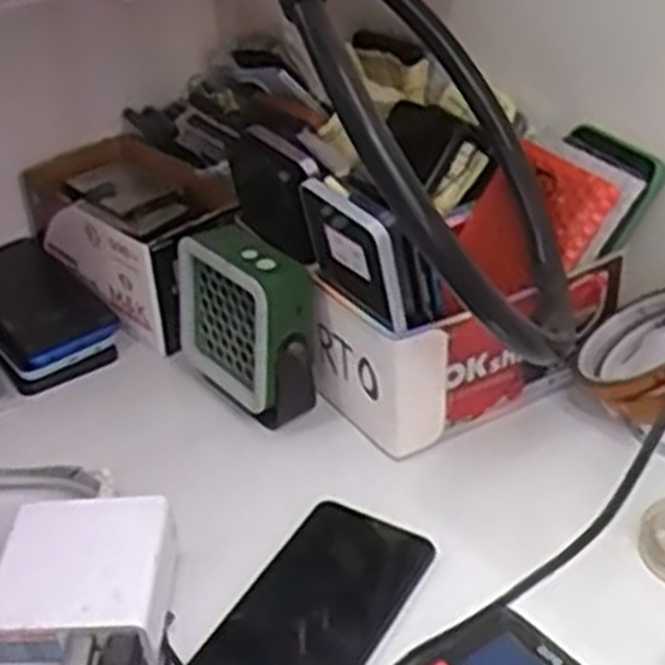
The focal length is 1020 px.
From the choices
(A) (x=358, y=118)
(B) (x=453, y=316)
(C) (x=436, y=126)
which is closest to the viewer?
(A) (x=358, y=118)

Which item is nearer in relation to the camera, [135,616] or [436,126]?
[135,616]

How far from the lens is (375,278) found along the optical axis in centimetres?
57.9

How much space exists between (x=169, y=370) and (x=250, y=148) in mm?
178

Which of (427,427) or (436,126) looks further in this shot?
(436,126)

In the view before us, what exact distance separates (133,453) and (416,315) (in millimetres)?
216

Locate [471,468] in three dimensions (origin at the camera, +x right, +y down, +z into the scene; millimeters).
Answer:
(85, 84, 643)

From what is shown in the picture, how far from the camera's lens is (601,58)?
25.85 inches

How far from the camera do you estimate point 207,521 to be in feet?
2.03

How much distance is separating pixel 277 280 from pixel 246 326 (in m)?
0.05

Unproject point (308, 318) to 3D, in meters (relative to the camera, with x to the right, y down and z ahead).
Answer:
(-0.015, -0.009, 0.640)

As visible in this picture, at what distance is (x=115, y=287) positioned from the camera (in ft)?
2.45

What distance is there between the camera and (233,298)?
0.66 meters

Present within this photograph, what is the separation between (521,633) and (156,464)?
278 mm

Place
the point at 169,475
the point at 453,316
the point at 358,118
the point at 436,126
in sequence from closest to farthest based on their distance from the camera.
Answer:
the point at 358,118 → the point at 453,316 → the point at 169,475 → the point at 436,126

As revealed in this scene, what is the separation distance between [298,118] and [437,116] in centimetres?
10.6

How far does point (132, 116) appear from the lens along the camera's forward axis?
33.55 inches

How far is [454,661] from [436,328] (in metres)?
0.20

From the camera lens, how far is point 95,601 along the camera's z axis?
1.627ft

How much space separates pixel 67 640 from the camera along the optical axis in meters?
0.49

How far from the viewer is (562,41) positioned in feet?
2.22

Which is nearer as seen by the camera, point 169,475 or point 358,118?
point 358,118

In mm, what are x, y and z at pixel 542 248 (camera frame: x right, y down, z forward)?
(124, -50, 620)
